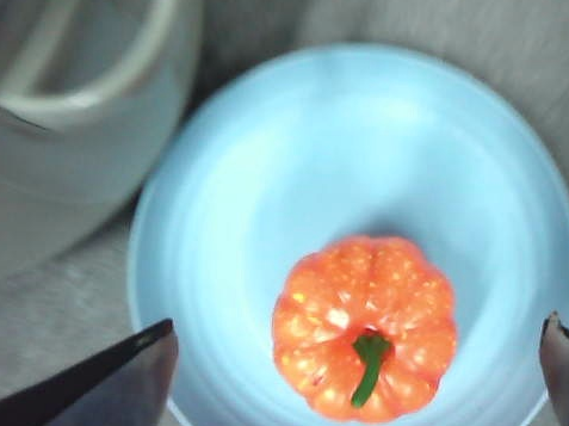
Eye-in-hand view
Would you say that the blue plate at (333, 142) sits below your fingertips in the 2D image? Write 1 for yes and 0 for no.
0
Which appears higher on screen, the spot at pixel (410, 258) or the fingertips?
the spot at pixel (410, 258)
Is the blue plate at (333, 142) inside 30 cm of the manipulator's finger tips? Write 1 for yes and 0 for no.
1
